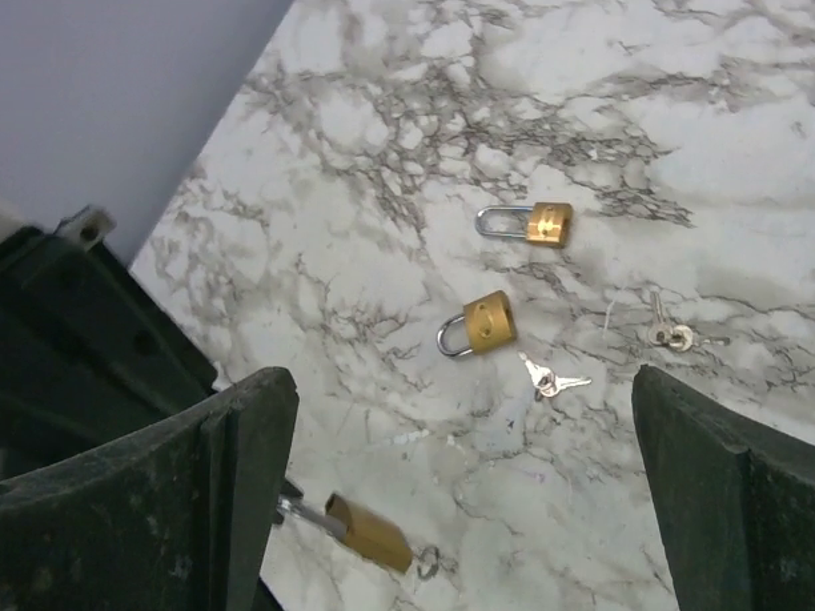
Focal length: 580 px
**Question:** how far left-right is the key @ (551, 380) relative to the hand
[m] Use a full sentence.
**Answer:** The lateral move that lines the hand up with the key @ (551, 380) is 0.050 m to the right.

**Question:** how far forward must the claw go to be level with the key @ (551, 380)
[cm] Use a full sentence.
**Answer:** To be level with the key @ (551, 380), the gripper must still advance 12.1 cm.

